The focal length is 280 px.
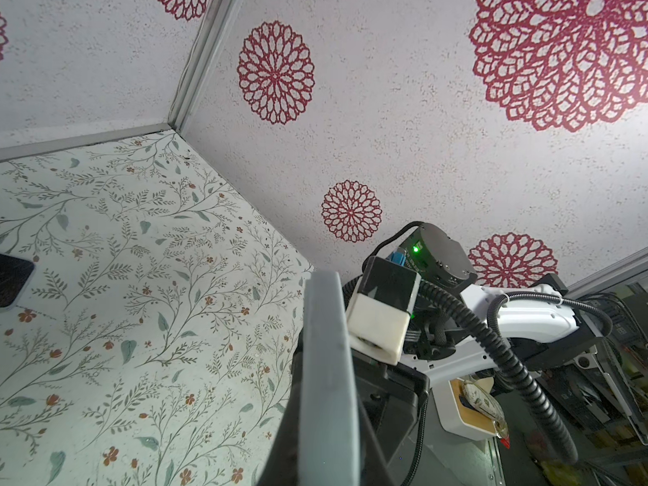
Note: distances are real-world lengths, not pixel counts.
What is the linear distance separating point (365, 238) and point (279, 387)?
0.427 m

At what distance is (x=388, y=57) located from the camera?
599 mm

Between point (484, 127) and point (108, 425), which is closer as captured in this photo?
point (108, 425)

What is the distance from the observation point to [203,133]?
82.0cm

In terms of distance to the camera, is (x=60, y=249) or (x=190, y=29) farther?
(x=190, y=29)

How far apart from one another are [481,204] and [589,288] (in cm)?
30.1

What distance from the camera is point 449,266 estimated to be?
23.2cm

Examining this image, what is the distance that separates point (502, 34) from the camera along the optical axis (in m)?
0.527

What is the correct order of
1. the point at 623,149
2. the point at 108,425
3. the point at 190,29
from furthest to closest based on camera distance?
the point at 190,29 > the point at 623,149 > the point at 108,425

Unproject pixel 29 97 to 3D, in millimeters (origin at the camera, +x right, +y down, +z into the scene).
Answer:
(-503, -234, 476)

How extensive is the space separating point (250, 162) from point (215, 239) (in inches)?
10.87

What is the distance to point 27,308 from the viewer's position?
376 millimetres

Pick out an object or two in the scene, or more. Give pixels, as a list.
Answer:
- phone case (327,381)

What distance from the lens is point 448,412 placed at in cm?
75.5

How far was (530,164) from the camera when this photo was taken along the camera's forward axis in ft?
1.981

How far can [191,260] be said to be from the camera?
572mm

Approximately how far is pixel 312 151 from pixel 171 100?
1.340 ft

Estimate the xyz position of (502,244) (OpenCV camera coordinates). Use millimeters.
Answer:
(439, 3, 693)
